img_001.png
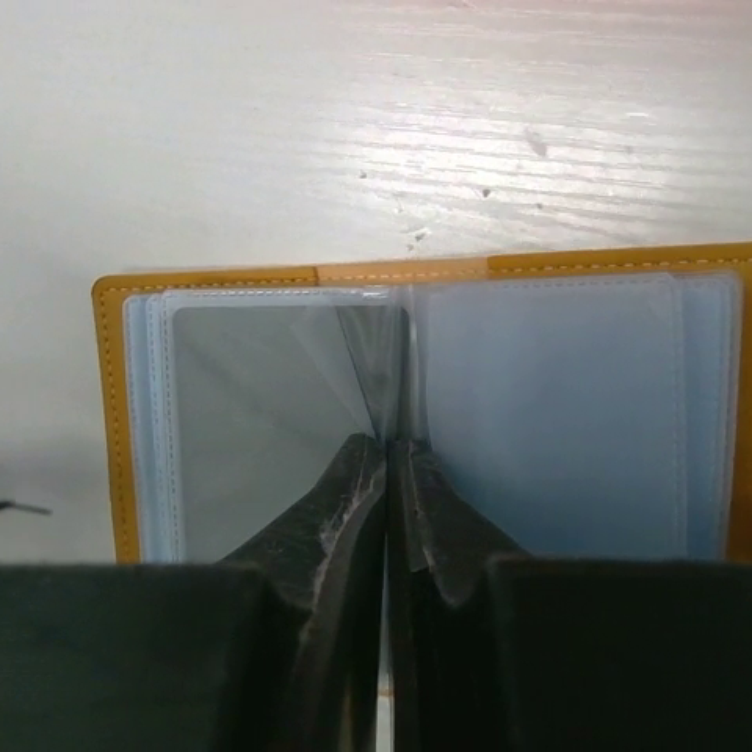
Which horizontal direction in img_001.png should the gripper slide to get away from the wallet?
left
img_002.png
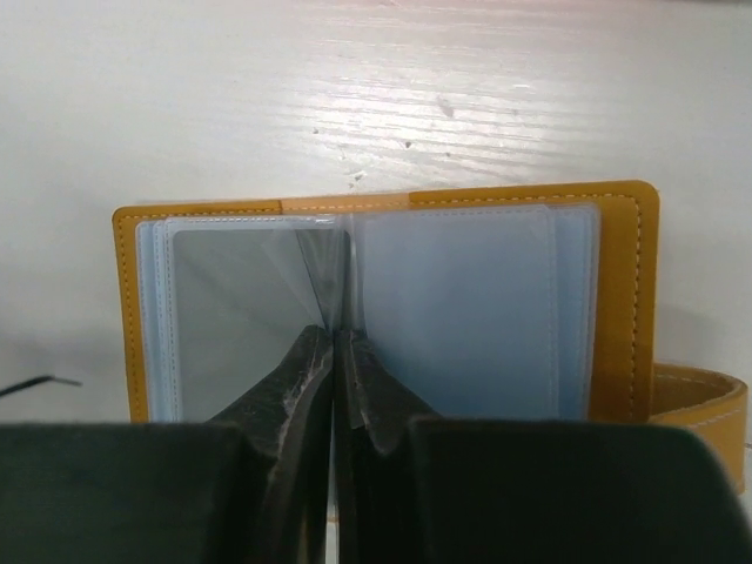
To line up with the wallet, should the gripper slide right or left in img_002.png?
right
